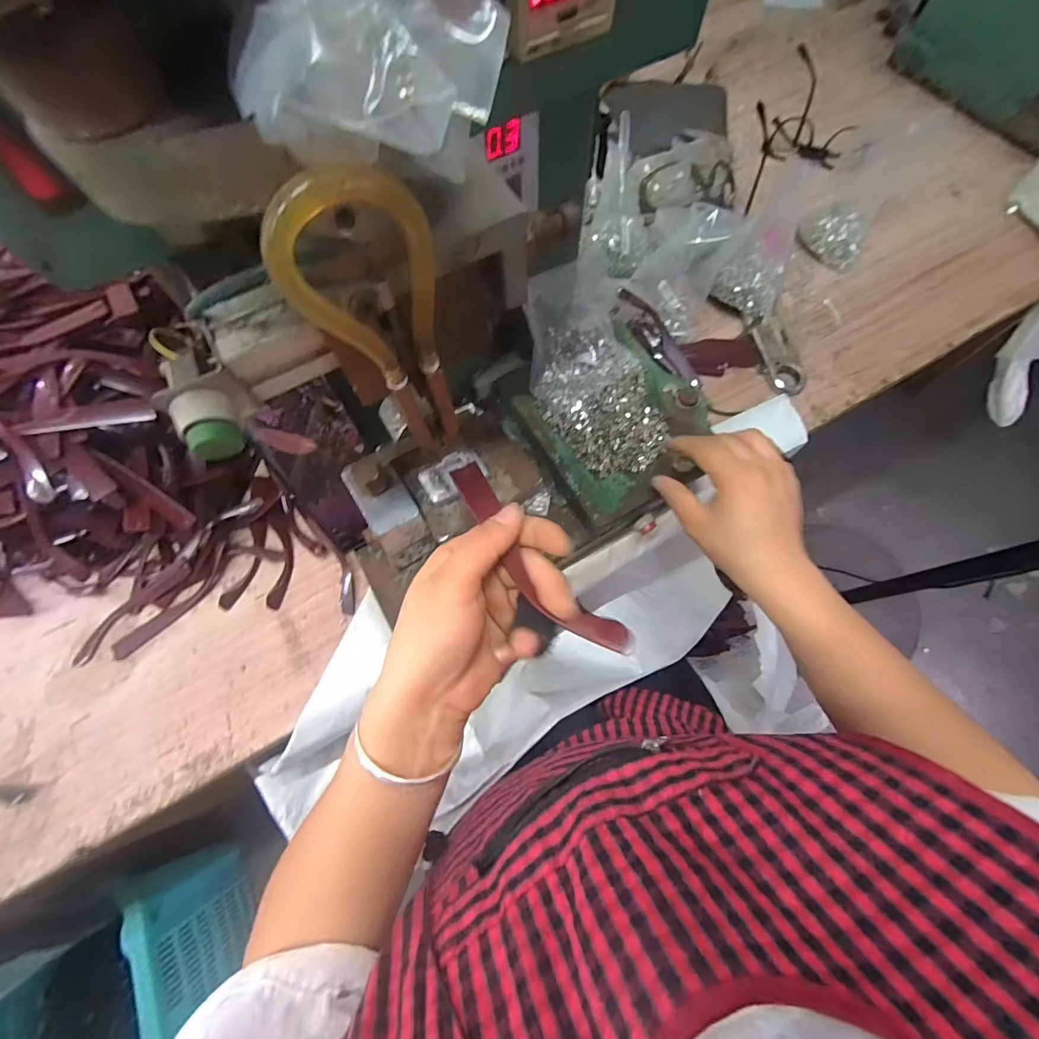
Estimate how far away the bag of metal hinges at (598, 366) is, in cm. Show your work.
Endpoints: (548, 272), (625, 475)
Actual span ≈ 20.0 cm
Span in the image = √((625 − 548)² + (475 − 272)²) = 217 px
Focal length ≈ 440 px
Depth = focal length × actual span / span in the image = 440 × 20.0 / 217 = 40.6 cm
